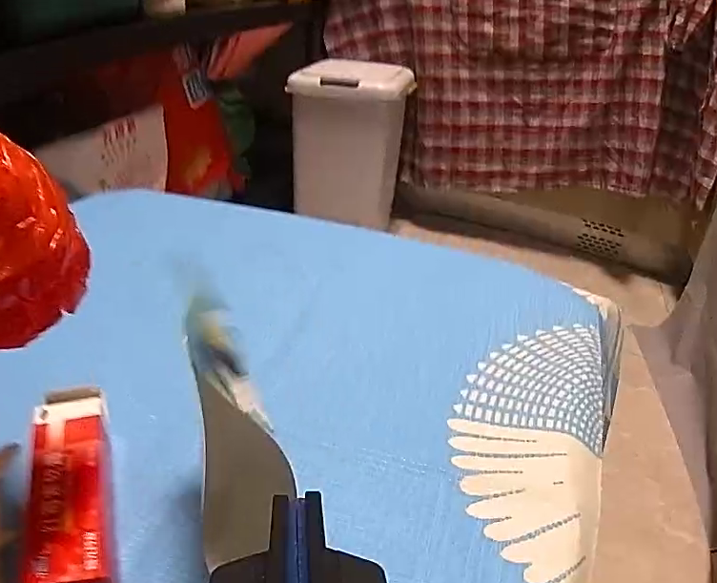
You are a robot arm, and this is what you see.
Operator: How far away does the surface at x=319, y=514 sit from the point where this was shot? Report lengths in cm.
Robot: Roughly 10.6 cm from the viewpoint.
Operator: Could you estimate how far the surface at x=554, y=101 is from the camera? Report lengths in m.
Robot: Roughly 1.043 m from the viewpoint.
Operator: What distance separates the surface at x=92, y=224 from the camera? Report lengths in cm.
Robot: Estimated at 47.2 cm.
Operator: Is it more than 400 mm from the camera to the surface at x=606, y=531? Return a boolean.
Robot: true
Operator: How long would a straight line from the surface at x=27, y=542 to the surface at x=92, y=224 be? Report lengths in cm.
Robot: I get 34.5 cm.
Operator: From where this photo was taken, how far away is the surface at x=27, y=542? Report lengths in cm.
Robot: About 18.3 cm.
